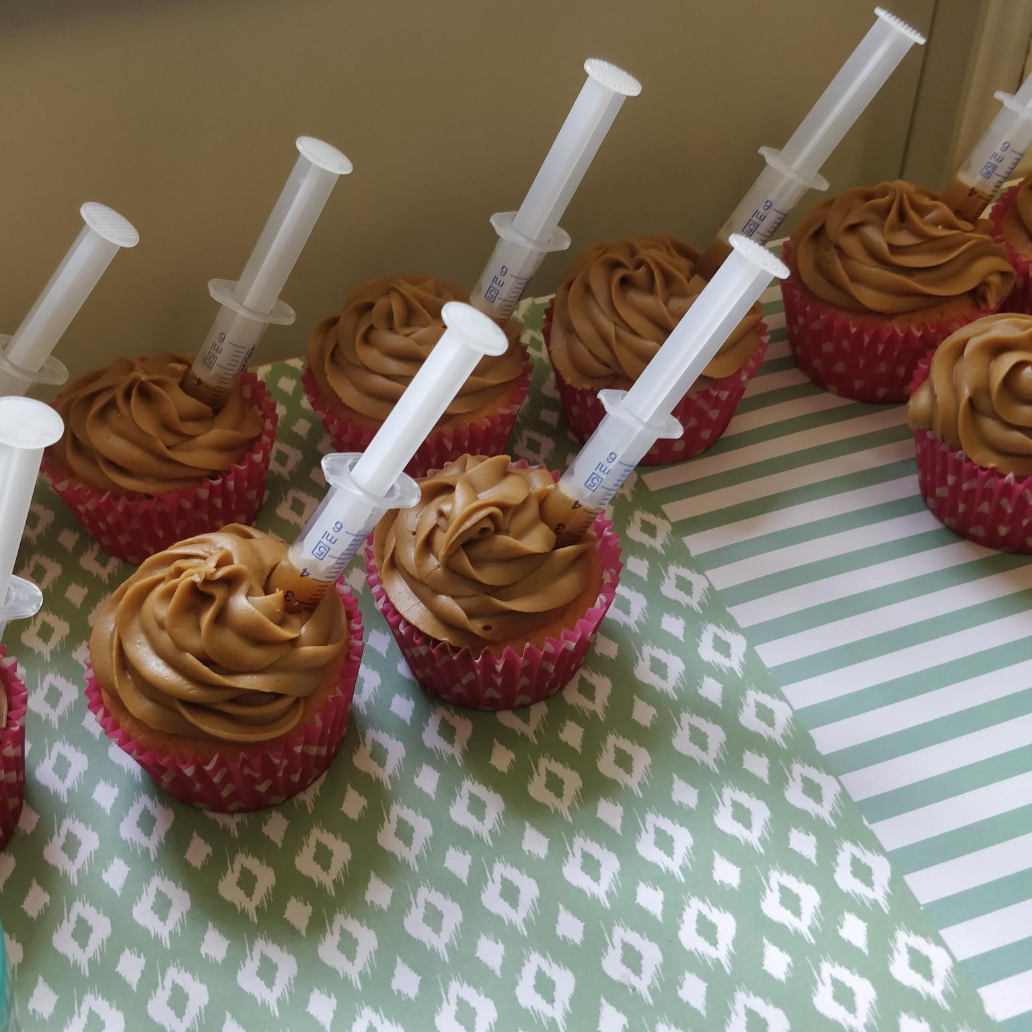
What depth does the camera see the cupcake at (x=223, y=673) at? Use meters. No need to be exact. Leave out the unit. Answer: 0.49
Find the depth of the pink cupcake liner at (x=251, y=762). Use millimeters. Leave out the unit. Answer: 500
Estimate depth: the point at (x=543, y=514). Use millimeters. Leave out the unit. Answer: 532
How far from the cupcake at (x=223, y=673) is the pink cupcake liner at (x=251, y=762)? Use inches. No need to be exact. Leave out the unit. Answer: 1
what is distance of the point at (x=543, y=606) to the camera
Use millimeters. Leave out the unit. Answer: 522
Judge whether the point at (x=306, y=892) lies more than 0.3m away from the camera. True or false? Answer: True
